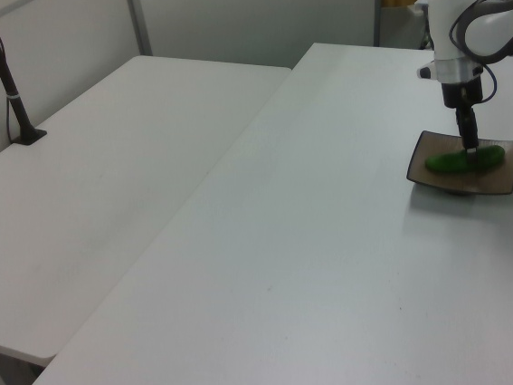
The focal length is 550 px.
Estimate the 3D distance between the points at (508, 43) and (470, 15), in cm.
7.7
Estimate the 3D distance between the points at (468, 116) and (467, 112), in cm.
0.7
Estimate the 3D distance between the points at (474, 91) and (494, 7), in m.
0.208
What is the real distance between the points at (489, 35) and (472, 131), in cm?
22.0
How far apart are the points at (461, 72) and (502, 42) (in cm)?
14.8
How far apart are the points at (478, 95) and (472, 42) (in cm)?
18.3
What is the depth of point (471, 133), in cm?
107.4
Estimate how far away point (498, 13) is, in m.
0.891
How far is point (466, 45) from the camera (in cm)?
93.5
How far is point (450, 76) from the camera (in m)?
1.061
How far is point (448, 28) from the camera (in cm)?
101.7
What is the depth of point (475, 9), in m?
0.915
